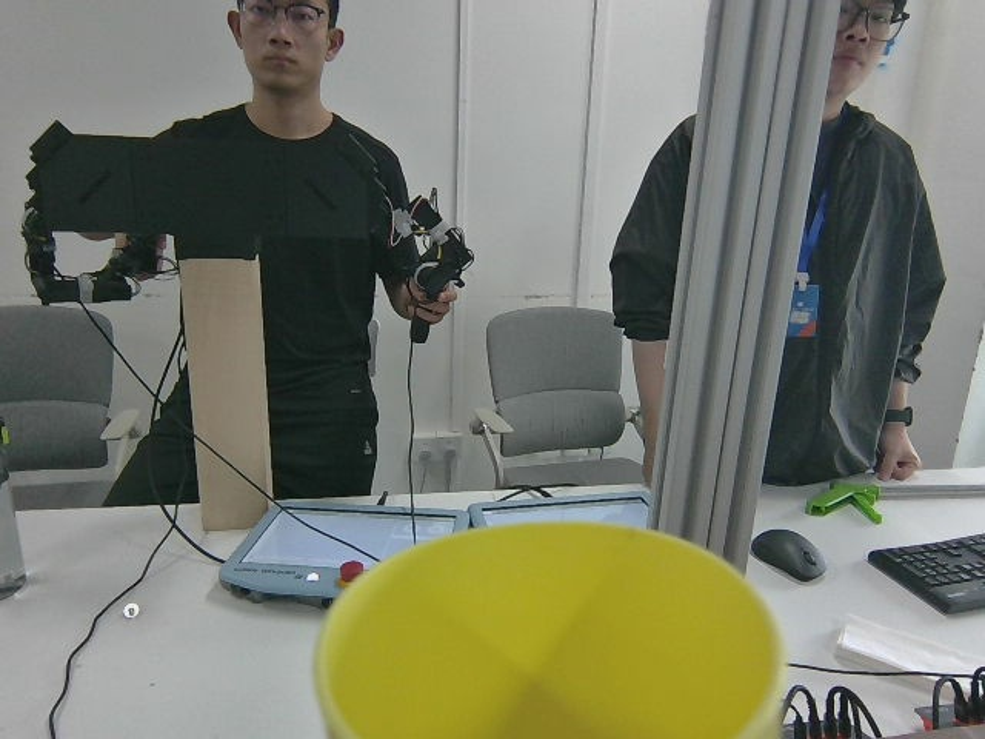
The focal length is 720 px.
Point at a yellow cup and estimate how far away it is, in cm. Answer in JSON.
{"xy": [528, 630], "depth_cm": 16.4}
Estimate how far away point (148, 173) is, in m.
0.905
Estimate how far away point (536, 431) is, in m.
2.091
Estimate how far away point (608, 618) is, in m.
0.161
